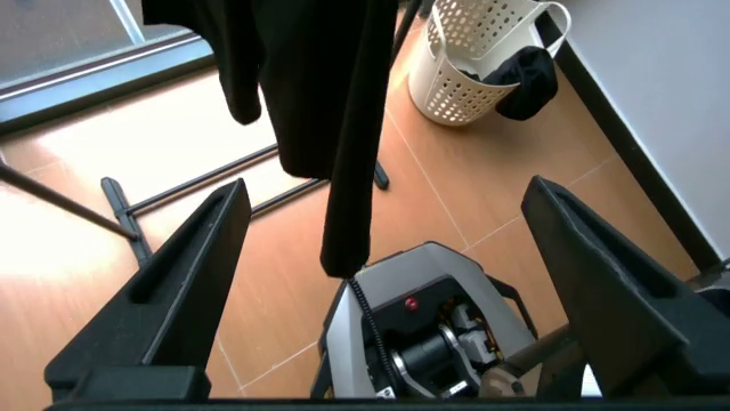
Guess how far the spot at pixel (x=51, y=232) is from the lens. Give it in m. 1.071 m.
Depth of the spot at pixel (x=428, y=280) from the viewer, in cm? 99.5 cm.
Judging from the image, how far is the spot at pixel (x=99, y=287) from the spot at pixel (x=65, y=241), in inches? 6.7 in.
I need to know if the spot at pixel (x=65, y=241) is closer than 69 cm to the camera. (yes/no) No.
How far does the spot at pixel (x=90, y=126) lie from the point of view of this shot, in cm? 118.4 cm.
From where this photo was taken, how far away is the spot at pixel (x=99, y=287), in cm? 105.6 cm.
